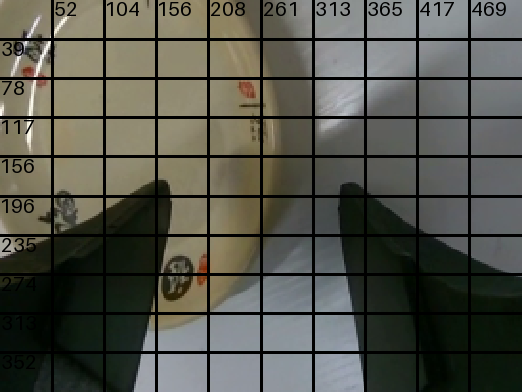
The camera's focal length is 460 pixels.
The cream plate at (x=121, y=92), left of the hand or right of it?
Left.
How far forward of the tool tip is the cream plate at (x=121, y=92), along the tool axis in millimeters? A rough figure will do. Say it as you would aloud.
Fifty-three millimetres.
